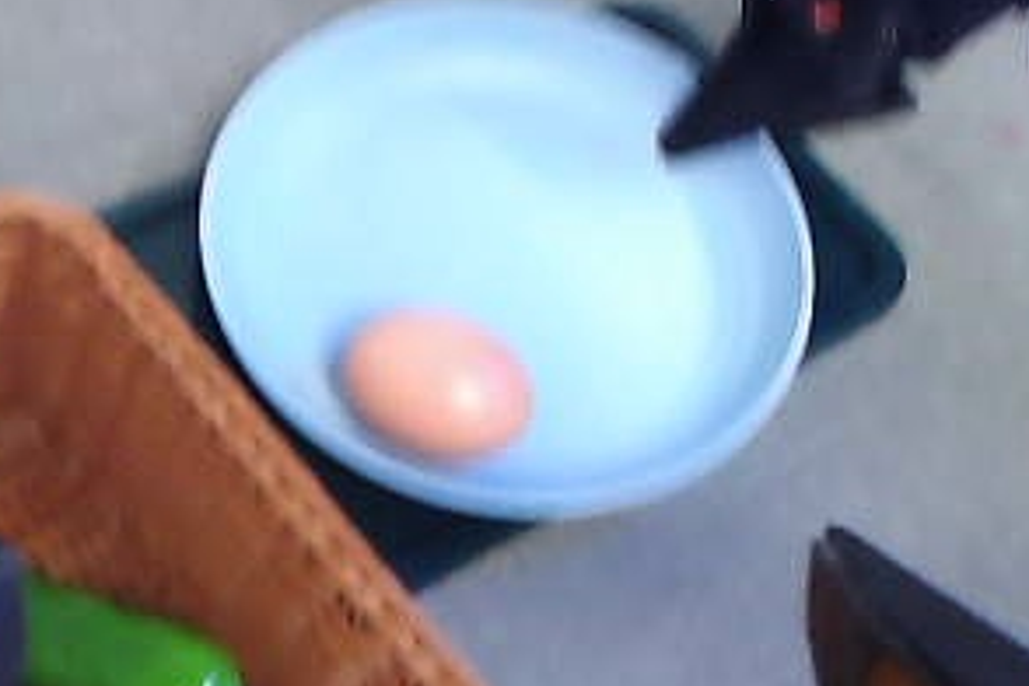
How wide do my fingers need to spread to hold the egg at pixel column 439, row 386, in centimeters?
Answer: Around 5.8 centimeters
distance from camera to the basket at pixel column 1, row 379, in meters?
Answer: Around 0.479 meters
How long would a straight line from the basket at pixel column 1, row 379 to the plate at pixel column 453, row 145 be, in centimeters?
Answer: Around 18.6 centimeters
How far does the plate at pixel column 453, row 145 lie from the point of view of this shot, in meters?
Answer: Around 0.582 meters
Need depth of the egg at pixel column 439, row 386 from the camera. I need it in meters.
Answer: Around 0.476 meters
